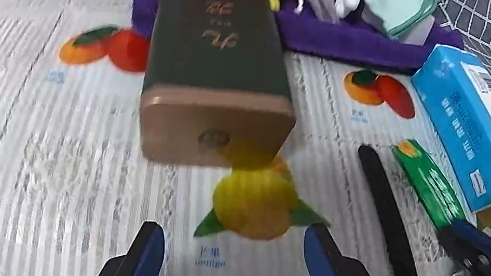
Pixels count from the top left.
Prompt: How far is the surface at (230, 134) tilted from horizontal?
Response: 88 deg

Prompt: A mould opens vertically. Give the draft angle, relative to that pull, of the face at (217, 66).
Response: 89 deg

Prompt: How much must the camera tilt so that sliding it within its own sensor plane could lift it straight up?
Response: 55 deg

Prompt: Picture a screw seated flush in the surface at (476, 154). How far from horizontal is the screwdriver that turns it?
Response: 6 deg

